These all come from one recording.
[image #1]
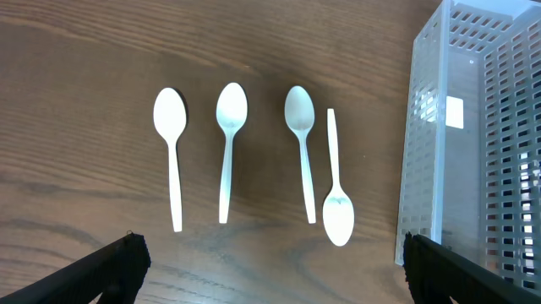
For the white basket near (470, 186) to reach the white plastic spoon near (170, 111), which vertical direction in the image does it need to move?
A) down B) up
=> B) up
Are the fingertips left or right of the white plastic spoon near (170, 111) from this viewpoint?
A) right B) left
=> A) right
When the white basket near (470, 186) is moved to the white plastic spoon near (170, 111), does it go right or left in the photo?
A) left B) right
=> A) left
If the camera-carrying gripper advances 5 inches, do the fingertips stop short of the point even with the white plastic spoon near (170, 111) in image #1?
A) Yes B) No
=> A) Yes
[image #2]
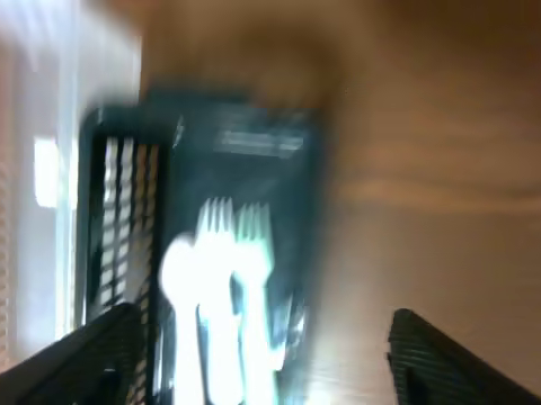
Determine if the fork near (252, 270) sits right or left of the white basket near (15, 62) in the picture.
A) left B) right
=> B) right
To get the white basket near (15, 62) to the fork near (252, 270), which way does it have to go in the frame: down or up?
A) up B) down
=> B) down
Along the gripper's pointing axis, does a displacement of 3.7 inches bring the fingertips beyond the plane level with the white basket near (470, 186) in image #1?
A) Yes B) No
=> B) No
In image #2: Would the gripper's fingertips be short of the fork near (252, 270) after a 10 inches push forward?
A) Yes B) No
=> B) No
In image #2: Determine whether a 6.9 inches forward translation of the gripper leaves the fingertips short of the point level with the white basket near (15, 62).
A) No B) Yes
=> B) Yes
